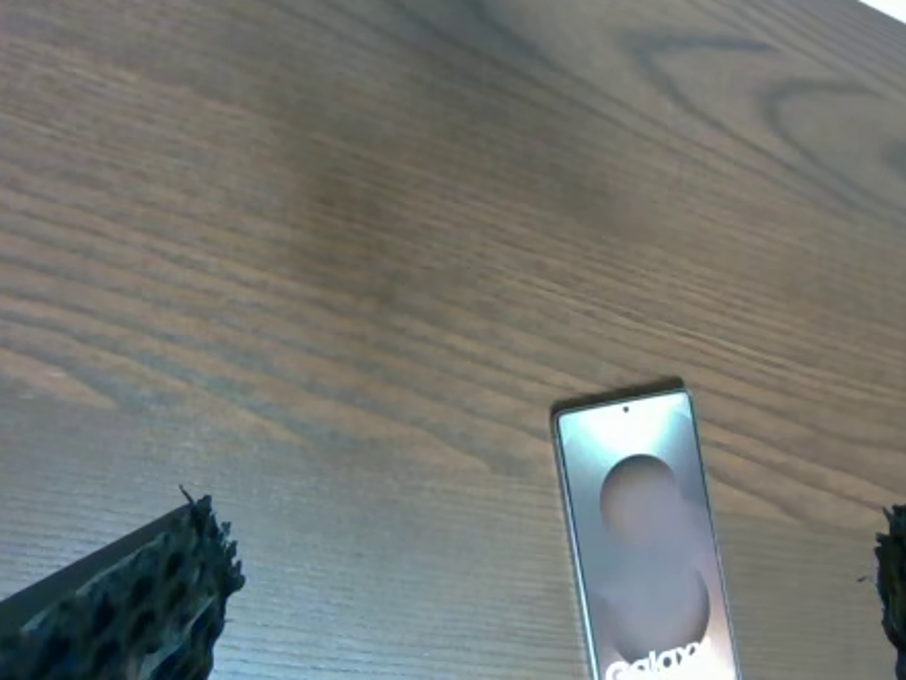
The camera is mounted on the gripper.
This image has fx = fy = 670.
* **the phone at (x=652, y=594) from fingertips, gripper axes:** right 5.6 centimeters, down 20.4 centimeters, forward 16.8 centimeters
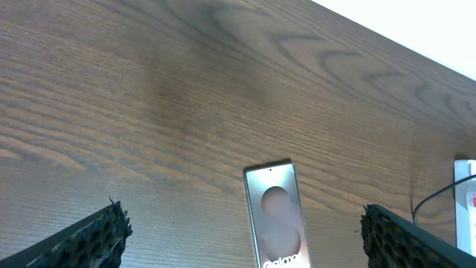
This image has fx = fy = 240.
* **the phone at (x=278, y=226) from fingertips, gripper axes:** right 5.4 centimeters, down 19.2 centimeters, forward 17.5 centimeters
